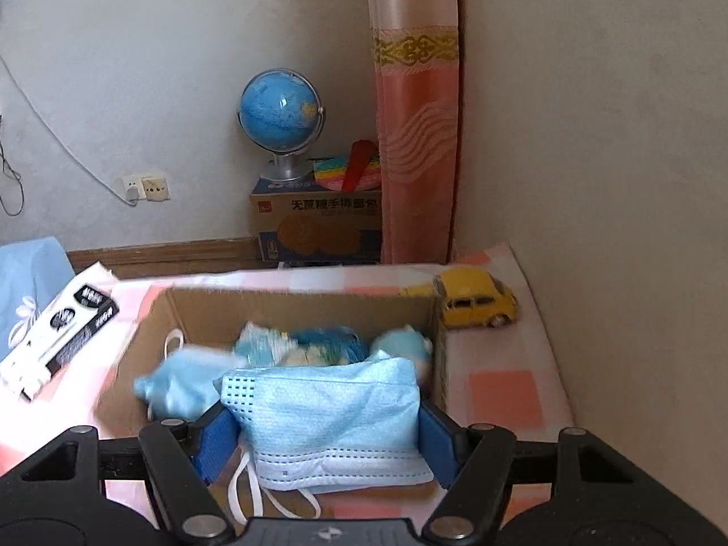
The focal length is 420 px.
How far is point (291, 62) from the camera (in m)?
0.97
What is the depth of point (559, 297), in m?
0.33
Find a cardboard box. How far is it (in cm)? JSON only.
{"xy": [301, 220], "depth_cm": 102.7}
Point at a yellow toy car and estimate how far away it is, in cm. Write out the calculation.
Location: (476, 299)
Opposite edges: (458, 266), (460, 327)
Size in the image = √((460 − 458)² + (327 − 266)²) = 61 px
Physical size ≈ 5.5 cm
Distance = focal length × physical size / size in the image = 420 × 5.5 / 61 = 37.9 cm
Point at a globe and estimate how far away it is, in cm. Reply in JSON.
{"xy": [279, 111], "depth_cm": 88.2}
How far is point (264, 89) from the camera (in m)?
0.86
